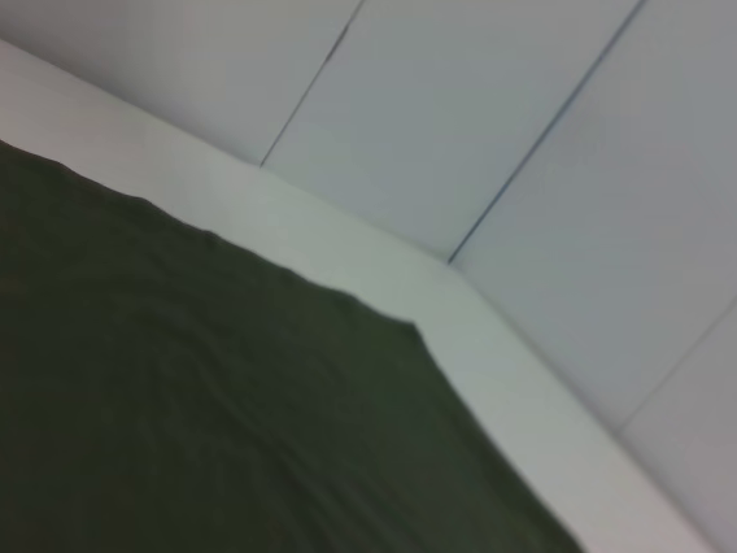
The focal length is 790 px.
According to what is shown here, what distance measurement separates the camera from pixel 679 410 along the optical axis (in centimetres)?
96.0

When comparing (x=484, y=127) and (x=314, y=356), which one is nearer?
(x=314, y=356)

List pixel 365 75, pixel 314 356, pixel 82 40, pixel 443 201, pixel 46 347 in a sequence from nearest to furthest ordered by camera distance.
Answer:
pixel 46 347, pixel 314 356, pixel 82 40, pixel 365 75, pixel 443 201

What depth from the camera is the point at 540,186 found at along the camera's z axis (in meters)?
1.193

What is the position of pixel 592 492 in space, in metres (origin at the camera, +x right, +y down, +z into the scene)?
(0.209, 0.203, 0.751)

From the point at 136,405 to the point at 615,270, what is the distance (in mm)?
813

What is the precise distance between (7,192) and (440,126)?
2.311 ft

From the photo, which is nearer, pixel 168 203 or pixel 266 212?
pixel 168 203

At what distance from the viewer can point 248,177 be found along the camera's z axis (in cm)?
93.4

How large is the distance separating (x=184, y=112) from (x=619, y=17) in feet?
2.077

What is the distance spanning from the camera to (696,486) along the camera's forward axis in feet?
3.024

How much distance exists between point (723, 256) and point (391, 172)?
0.435m

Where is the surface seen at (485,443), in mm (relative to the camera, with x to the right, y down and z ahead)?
(98, 139, 662)

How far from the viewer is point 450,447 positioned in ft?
2.005

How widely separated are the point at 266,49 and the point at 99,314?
569 millimetres

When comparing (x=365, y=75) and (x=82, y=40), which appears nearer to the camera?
(x=82, y=40)

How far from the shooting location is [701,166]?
40.59 inches

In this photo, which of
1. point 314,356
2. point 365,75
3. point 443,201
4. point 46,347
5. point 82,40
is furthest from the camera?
point 443,201

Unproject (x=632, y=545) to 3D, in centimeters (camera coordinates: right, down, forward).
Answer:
(23.1, 23.7, 70.5)

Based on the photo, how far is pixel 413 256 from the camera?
3.719 ft

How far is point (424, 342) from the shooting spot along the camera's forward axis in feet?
2.625

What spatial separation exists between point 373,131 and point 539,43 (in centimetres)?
26.4

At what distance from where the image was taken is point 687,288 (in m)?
0.998
